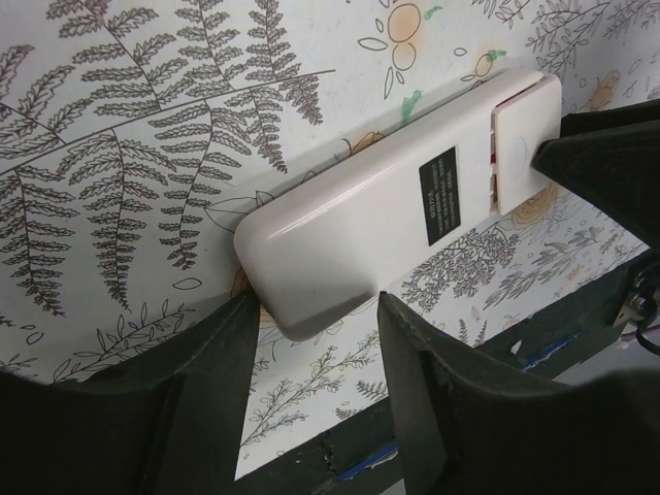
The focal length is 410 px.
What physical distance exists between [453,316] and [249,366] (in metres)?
0.144

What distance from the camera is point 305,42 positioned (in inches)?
4.55

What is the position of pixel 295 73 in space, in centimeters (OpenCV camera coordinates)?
(-0.8, -5.2, 11.9)

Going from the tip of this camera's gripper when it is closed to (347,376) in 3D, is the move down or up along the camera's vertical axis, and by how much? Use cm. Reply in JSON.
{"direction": "down", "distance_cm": 4.7}

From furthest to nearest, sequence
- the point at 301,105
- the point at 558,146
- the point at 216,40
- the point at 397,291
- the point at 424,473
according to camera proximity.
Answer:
the point at 397,291 → the point at 558,146 → the point at 301,105 → the point at 216,40 → the point at 424,473

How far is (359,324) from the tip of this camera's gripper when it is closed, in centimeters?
5.0

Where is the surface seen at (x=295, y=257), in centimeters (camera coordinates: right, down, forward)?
(-0.8, 0.2, 12.7)

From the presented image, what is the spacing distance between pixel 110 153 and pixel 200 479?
8.2 centimetres

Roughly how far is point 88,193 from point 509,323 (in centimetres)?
26.2

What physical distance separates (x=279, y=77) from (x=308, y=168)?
0.102 ft

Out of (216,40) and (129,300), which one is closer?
(216,40)

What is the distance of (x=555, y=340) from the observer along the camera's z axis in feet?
1.114

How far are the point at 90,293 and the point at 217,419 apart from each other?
0.201 ft

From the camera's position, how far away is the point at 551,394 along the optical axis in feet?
0.134

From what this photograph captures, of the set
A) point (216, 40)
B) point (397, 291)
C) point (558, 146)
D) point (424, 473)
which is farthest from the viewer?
point (397, 291)

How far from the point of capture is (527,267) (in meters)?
0.248

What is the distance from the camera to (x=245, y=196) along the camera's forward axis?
0.428 feet

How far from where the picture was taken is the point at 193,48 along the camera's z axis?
10.3cm

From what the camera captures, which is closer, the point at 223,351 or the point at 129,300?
the point at 223,351

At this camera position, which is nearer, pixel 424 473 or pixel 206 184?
pixel 424 473

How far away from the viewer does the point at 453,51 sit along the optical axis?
5.57 inches

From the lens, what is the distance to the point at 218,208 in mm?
128

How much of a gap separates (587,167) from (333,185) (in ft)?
0.319

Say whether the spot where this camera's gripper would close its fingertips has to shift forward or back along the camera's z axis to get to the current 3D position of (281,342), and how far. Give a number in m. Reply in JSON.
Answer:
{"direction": "forward", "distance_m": 0.023}

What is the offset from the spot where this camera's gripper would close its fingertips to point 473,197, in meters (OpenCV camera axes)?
(0.061, -0.039, 0.009)

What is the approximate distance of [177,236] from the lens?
4.95 inches

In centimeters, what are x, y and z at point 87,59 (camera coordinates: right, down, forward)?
(-5.5, -4.5, 9.3)
